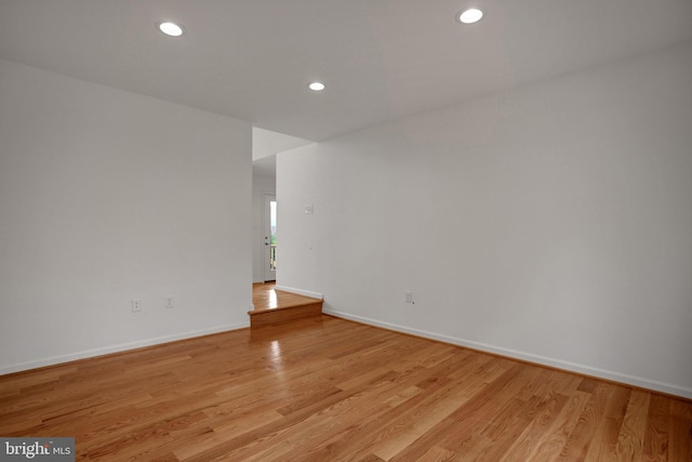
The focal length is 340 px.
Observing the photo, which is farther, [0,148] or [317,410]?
[0,148]

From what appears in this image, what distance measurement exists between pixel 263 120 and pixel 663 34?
12.1 feet

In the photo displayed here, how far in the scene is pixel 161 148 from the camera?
11.8ft

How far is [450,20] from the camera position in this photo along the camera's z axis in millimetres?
2232

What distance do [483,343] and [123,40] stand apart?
402 centimetres

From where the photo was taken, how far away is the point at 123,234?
334cm

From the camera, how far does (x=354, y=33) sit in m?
2.38

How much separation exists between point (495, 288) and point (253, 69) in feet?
9.85

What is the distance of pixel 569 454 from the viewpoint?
1811mm

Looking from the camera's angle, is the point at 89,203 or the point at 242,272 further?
the point at 242,272

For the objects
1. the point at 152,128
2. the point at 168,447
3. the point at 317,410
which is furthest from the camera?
the point at 152,128

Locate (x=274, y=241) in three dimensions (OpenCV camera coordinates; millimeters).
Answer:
(-1632, 245, 7762)

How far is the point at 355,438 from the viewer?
1.94m

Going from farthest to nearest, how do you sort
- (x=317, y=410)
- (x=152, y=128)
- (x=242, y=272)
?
1. (x=242, y=272)
2. (x=152, y=128)
3. (x=317, y=410)

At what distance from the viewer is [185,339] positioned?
3734mm

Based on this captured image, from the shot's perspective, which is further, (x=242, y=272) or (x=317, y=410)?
(x=242, y=272)

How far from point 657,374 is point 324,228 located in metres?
3.84

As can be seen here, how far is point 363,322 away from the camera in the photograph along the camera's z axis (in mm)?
4539

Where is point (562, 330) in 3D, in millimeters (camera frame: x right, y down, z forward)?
(1869, 858, 2949)

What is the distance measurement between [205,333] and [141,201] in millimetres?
1605

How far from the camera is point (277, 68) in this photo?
2898 millimetres

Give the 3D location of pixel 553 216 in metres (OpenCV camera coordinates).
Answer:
(1.82, -0.12, 3.01)

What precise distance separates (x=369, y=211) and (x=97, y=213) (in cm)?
294
